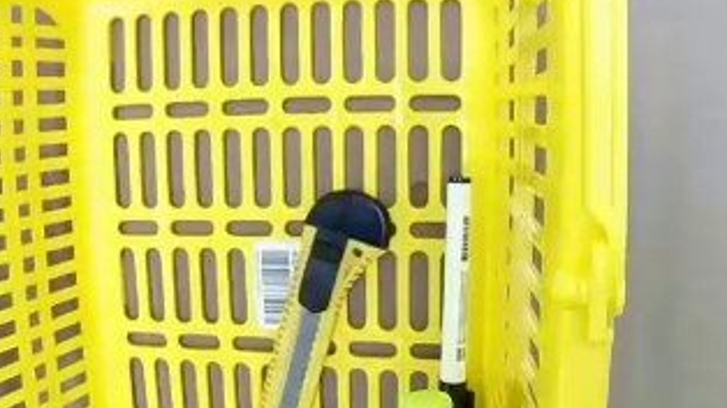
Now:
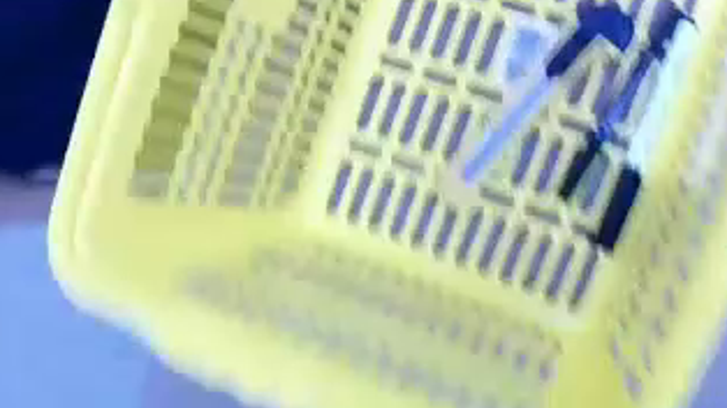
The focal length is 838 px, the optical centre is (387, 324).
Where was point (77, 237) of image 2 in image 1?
out of view
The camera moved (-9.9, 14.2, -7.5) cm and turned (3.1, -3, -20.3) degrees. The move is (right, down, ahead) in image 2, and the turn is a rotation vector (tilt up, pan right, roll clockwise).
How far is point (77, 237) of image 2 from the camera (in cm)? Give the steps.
Same point in image 1: out of view, so can't triangulate
Depth ≈ 33.0 cm
